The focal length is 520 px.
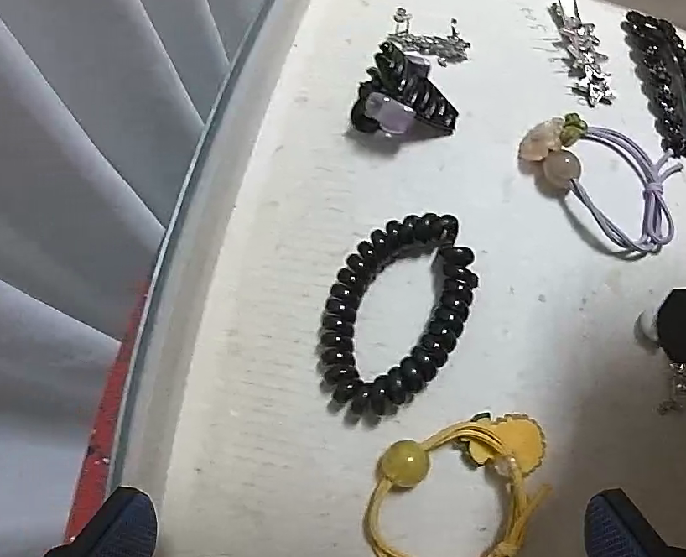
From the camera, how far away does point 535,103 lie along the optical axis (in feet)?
0.59

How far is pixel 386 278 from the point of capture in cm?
16.2

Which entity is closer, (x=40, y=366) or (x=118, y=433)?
(x=118, y=433)

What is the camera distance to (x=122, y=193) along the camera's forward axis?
0.37m

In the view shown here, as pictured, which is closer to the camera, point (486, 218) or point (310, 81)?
point (486, 218)

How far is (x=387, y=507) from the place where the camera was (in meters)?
0.14

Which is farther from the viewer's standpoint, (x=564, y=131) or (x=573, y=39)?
(x=573, y=39)

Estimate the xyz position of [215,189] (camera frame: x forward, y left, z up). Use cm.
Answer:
(16.0, 4.1, 2.9)

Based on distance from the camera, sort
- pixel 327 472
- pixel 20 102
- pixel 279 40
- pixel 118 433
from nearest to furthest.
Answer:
1. pixel 118 433
2. pixel 327 472
3. pixel 279 40
4. pixel 20 102

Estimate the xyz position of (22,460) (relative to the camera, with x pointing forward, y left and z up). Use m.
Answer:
(0.388, 0.300, -0.157)

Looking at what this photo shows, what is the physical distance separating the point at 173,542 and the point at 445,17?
22.6 cm

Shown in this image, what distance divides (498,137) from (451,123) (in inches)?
0.70

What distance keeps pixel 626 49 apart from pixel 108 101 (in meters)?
0.34

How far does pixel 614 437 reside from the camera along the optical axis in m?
0.14

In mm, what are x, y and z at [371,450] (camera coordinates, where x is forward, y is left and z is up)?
(145, -8, -50)

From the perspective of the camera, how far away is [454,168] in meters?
0.17

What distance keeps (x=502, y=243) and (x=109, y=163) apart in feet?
1.00

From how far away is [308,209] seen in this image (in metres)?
0.17

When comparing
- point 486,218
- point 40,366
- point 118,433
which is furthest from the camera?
point 40,366

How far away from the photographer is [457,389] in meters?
0.15

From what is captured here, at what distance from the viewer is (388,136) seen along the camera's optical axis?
179 millimetres

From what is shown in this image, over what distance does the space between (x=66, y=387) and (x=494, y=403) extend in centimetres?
40.9

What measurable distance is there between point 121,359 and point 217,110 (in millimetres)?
89
